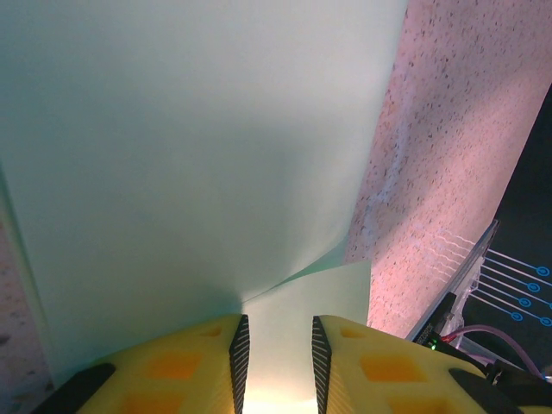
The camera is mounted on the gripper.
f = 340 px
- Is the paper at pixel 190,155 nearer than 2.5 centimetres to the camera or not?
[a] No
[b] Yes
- a
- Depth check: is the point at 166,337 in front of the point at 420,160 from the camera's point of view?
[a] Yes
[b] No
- a
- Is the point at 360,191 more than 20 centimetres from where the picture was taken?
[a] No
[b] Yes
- a
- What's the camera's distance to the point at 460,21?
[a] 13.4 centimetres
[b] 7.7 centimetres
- a
